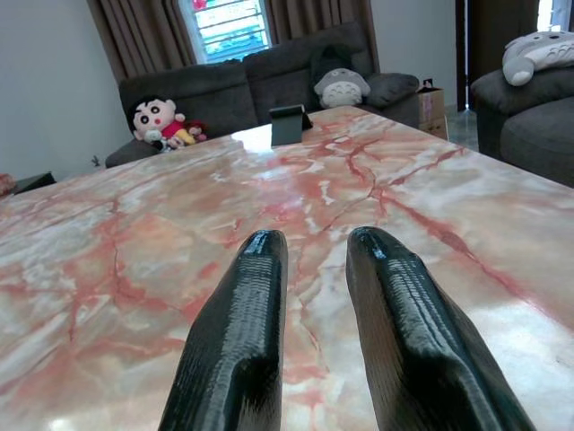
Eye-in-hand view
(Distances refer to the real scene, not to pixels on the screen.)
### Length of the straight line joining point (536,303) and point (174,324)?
~26.2cm

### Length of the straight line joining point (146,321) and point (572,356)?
~29.6cm

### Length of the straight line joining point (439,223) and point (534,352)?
~15.3cm

